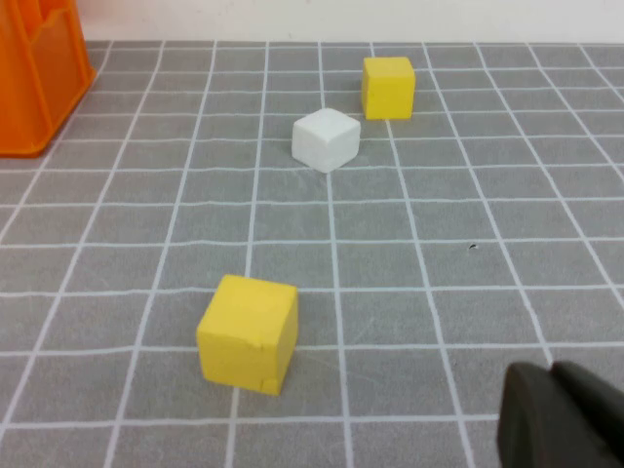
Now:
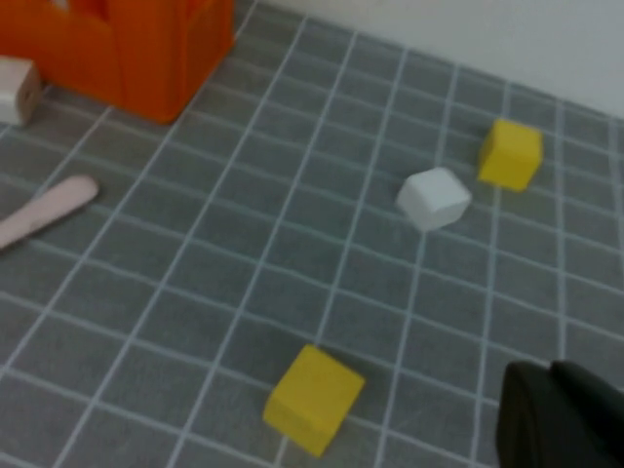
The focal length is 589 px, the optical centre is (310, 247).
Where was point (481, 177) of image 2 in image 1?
[368, 118]
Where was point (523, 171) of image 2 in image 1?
[404, 94]
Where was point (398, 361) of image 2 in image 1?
[335, 284]
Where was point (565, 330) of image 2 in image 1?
[490, 209]
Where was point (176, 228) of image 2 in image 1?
[66, 240]
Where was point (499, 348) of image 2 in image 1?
[432, 242]
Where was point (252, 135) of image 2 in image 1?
[131, 143]
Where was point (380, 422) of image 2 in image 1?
[335, 342]
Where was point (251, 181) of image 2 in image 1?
[138, 181]
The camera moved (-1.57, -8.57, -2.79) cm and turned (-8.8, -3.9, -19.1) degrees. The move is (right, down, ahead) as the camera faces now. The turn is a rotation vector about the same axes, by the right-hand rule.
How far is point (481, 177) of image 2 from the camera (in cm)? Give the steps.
Match in image 1: (368, 118)
Lens distortion: small
Corrected for the turn = (368, 118) rotated by (8.8, 3.9, 19.1) degrees = (469, 54)
Parallax in y = 54 - 177 = -123 px
Pixels from centre = 54 - 247 = -193 px
Depth = (focal length · move down - pixels from centre · move ahead) / parallax = (589 · (-8.57) - (-193) · (-2.79)) / (-123) = (-5047.73 - 538.47) / (-123) = -5586.2 / (-123) = 45.4 cm
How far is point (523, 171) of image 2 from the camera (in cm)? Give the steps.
Match in image 1: (404, 94)
Lens distortion: small
Corrected for the turn = (404, 94) rotated by (8.8, 3.9, 19.1) degrees = (514, 41)
Parallax in y = 41 - 171 = -130 px
Pixels from centre = 41 - 247 = -206 px
Depth = (focal length · move down - pixels from centre · move ahead) / parallax = (589 · (-8.57) - (-206) · (-2.79)) / (-130) = (-5047.73 - 574.74) / (-130) = -5622.47 / (-130) = 43.2 cm
